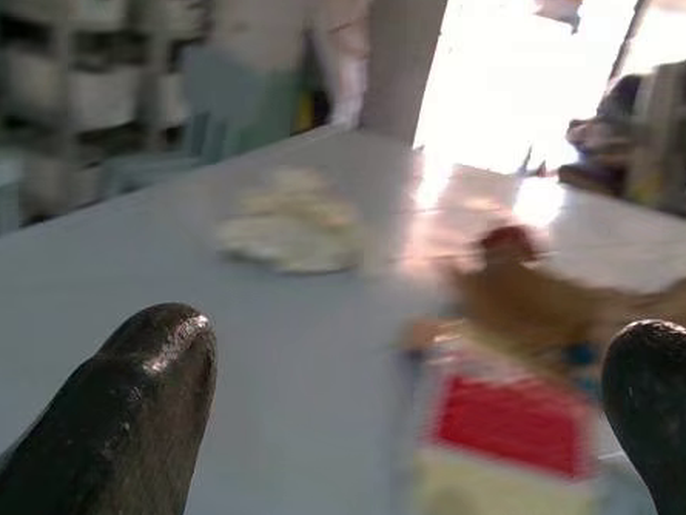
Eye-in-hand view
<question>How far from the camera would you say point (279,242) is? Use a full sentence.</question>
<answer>Relative to the camera, point (279,242) sits at a depth of 467 mm.</answer>
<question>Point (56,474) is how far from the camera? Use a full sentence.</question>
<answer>The camera sees point (56,474) at a depth of 63 mm.</answer>
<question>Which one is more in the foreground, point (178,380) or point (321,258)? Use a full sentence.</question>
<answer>Of point (178,380) and point (321,258), nearest the camera position is point (178,380).</answer>
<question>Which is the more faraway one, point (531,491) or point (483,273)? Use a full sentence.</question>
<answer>Between point (483,273) and point (531,491), the one that lies farther from the camera is point (483,273).</answer>
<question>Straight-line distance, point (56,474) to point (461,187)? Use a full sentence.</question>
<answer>Going straight from point (56,474) to point (461,187) covers 776 mm.</answer>
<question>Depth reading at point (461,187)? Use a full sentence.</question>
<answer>From the viewpoint of this photo, point (461,187) is 809 mm away.</answer>
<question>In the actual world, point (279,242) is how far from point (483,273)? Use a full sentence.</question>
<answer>In the real scene, point (279,242) and point (483,273) are separated by 156 mm, point to point.</answer>
